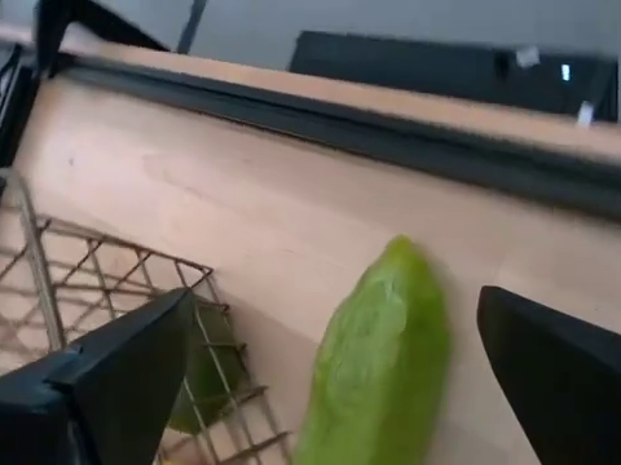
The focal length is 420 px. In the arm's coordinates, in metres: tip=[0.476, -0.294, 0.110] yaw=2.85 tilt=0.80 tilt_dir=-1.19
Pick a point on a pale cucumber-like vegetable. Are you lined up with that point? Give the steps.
Pale cucumber-like vegetable: pixel (382, 355)
Going straight down, the gripper lands at: (422, 313)
Error right in the picture ≈ -0.016 m
Error up in the picture ≈ -0.016 m
Picture right, in the arm's axes = (cos(yaw), sin(yaw)) = (cos(2.85), sin(2.85)) = (-0.958, 0.287)
Picture up, in the arm's axes = (-sin(yaw), cos(yaw)) = (-0.287, -0.958)
Move = error right · picture right + error up · picture up = -0.016 · (-0.958, 0.287) + (-0.016) · (-0.287, -0.958) = (0.020, 0.011) m
New position = tip + move = (0.476, -0.294) + (0.020, 0.011) = (0.496, -0.283) m
Distance to move = √(0.020² + 0.011²) = 0.023 m
Lined up (within 0.02 m)? 0.023 ≥ 0.02, so no
